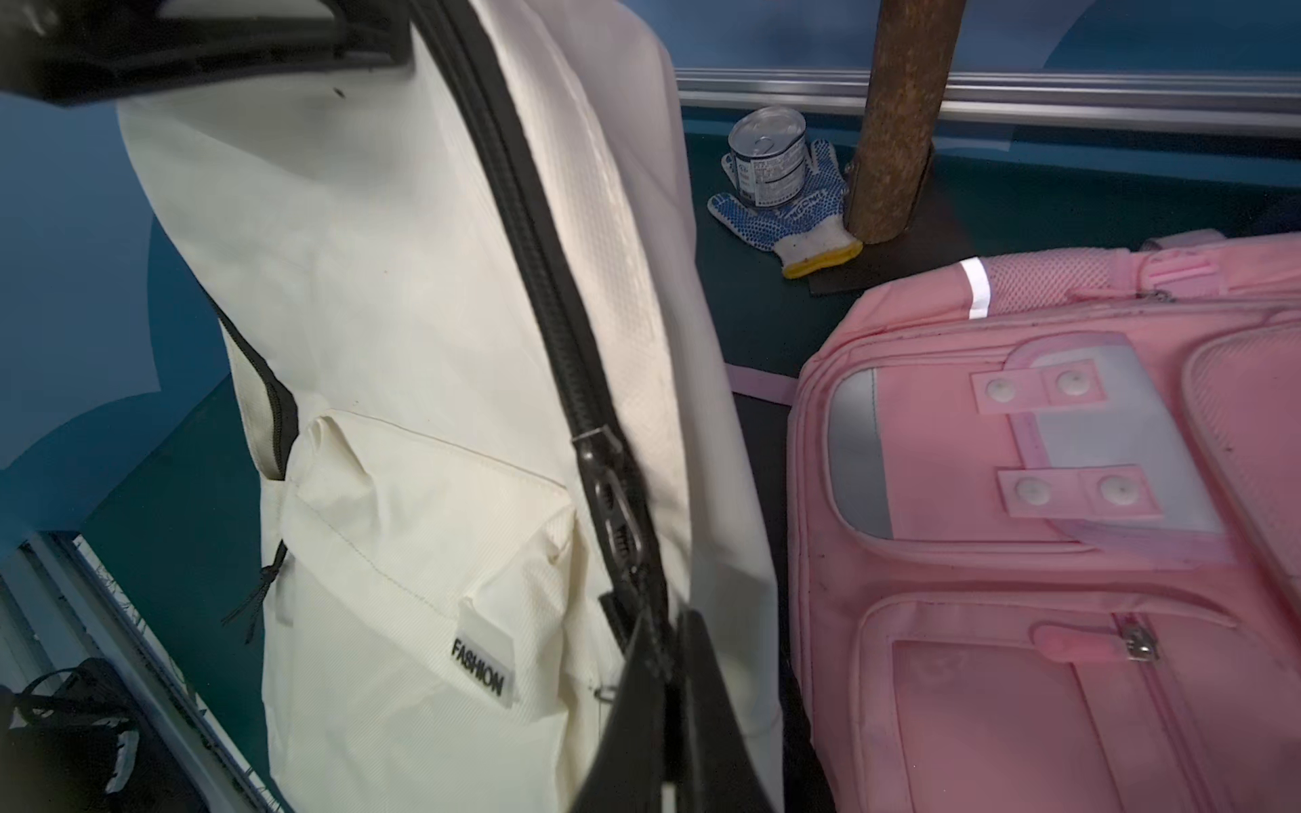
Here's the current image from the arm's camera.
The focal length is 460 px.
[request] Give me the width of the can @ x=766, y=139, please.
[reply] 7.9 cm
[request] Which object, the dotted glove @ x=797, y=230 or the pink bag @ x=1045, y=427, has more distance to the camera?
[reply] the dotted glove
[request] hey which is further back, the black zipper @ x=544, y=272 or the can @ x=766, y=139
[reply] the can
